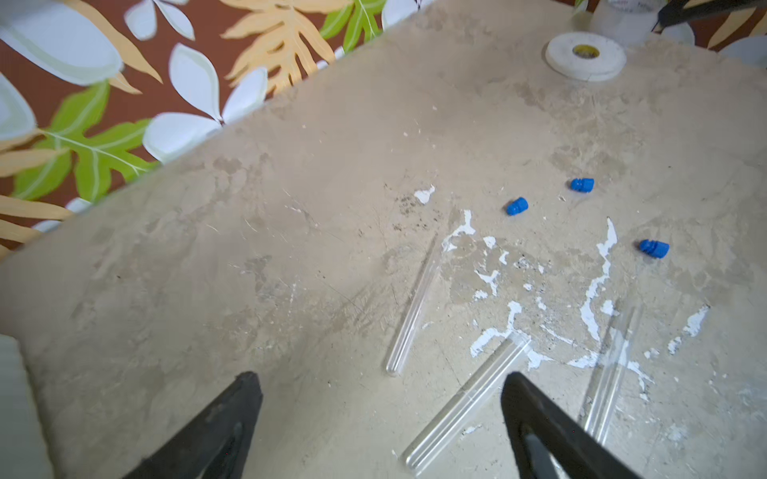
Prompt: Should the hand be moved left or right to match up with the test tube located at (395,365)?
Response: Right

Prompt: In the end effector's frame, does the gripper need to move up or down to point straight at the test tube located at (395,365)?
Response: Down

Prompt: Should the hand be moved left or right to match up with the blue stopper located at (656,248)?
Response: Right

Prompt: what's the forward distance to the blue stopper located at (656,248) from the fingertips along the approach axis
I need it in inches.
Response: ~7.3 in

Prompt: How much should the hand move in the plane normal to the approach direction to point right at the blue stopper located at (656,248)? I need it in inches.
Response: Right: 11.4 in, down: 2.0 in

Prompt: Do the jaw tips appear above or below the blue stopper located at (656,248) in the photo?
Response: Below

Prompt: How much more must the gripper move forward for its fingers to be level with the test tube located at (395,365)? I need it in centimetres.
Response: ~11.6 cm

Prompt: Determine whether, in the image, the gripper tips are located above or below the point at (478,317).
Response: Below

